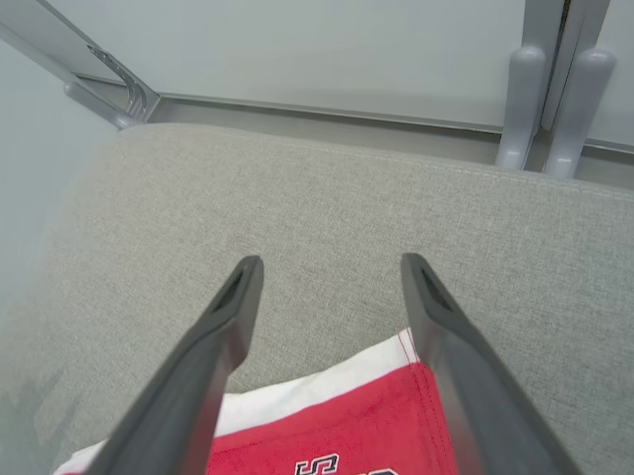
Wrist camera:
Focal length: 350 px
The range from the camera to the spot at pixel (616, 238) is 20.3 cm.
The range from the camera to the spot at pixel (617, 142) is 45.4 cm.
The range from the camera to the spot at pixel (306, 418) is 22.9 cm.
